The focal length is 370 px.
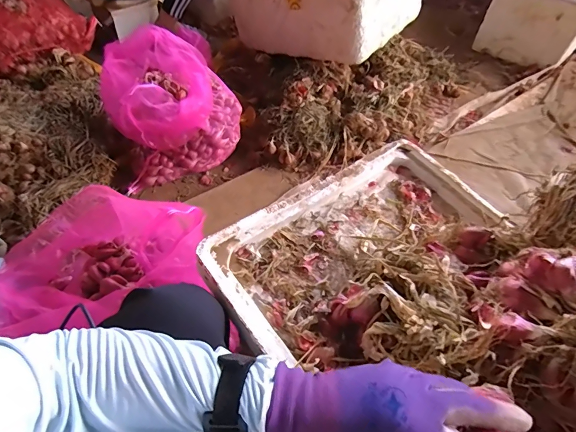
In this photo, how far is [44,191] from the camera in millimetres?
828

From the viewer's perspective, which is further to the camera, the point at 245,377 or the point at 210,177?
the point at 210,177

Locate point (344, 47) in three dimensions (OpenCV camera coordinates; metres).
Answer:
(0.177, -0.555, 1.250)

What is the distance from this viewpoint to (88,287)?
0.63 meters

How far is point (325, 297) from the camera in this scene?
0.48 meters

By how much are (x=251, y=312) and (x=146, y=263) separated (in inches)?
12.31

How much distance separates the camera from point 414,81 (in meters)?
1.31

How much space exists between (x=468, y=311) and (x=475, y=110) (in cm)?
119.8

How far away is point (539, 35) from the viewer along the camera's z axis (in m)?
1.49

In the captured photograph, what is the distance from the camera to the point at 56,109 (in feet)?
3.29

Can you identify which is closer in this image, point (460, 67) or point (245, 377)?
point (245, 377)

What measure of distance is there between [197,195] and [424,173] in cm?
65.8

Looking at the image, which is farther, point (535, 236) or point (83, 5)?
point (83, 5)

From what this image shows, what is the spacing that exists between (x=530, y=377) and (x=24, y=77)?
1392mm

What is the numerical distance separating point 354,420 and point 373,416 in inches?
0.52

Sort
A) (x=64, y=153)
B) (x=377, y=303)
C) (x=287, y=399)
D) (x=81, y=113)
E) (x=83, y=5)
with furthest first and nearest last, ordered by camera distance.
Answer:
(x=83, y=5), (x=81, y=113), (x=64, y=153), (x=377, y=303), (x=287, y=399)

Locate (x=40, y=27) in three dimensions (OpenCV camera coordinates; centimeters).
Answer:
(-79.5, -60.2, 109.5)

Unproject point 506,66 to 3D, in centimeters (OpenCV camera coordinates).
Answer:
(86.1, -59.5, 158.7)

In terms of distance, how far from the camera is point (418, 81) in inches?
52.46

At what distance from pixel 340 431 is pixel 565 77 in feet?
5.60

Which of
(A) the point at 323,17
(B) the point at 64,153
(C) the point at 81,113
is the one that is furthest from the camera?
(A) the point at 323,17

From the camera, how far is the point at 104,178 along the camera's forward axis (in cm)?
99.6

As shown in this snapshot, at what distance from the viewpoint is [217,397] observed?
27.8cm
